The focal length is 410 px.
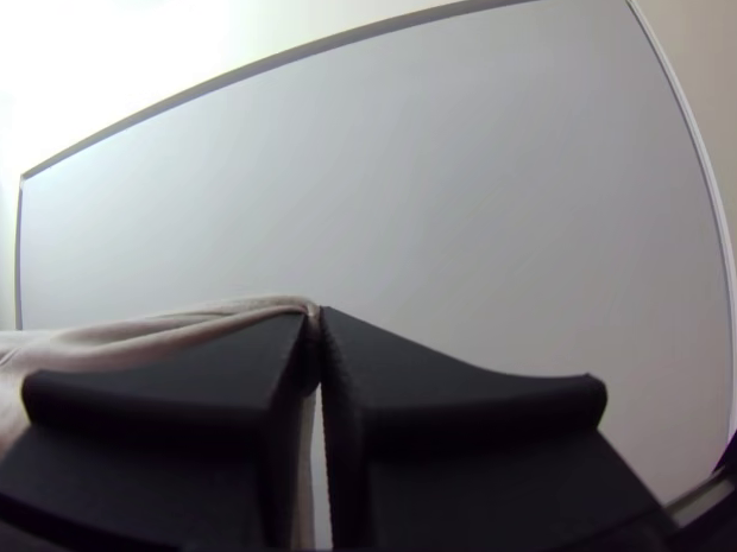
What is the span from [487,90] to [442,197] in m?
0.182

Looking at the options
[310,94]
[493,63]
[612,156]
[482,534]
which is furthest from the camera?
[310,94]

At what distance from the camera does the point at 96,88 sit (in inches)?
29.60

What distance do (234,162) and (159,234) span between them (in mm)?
194

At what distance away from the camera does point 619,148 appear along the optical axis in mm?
496

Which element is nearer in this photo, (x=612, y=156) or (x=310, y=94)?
(x=612, y=156)

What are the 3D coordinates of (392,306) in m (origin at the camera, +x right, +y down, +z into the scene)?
(0.033, 0.042, 0.555)

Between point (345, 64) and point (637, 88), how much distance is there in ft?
1.611

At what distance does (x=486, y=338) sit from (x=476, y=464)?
0.506 metres

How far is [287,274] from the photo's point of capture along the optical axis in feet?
1.952

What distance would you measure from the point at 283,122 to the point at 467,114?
296 mm

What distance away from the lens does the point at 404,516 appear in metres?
0.034

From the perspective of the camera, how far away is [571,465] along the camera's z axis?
0.130ft

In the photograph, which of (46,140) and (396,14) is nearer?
(396,14)

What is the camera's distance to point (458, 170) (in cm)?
55.0

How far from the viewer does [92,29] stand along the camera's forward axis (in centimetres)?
74.2

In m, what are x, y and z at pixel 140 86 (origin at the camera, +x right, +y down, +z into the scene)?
(-0.490, -0.402, 0.713)

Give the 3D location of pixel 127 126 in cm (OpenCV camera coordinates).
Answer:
(-50.7, -30.6, 71.2)

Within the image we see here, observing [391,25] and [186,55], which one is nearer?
[391,25]

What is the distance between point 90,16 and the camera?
0.712 meters

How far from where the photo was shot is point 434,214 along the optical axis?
0.553 m

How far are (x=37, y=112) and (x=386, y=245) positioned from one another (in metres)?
1.089

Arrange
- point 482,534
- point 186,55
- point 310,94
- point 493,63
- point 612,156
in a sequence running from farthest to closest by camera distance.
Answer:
point 186,55 → point 310,94 → point 493,63 → point 612,156 → point 482,534
